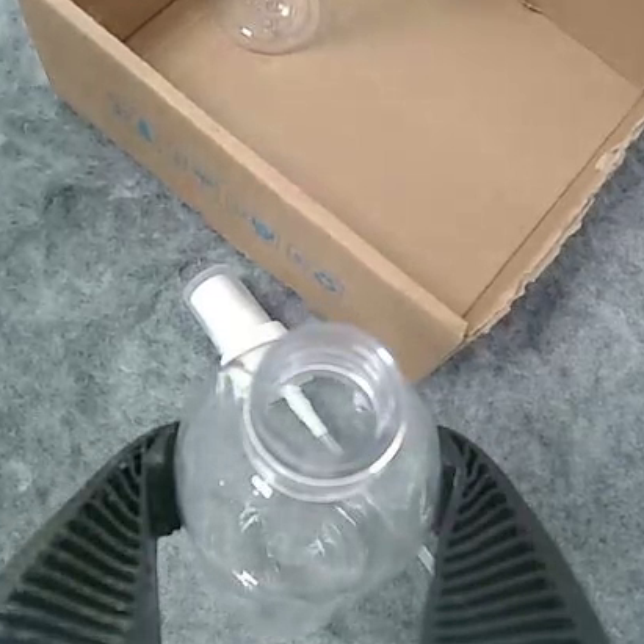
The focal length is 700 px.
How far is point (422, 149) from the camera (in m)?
0.24
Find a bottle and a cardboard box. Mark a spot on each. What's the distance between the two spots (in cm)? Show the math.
Bottle: pixel (307, 452), depth ≈ 11.2 cm
Cardboard box: pixel (405, 166), depth ≈ 24.1 cm
Offset in the image plane ≈ 8.2 cm
Depth offset = 24.1 - 11.2 = 12.9 cm
Straight-line distance = √(offset in the image plane² + depth offset²) = √(8.2² + 12.9²) = 15.3 cm
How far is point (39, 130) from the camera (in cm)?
23.4
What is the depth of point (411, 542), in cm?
11.7
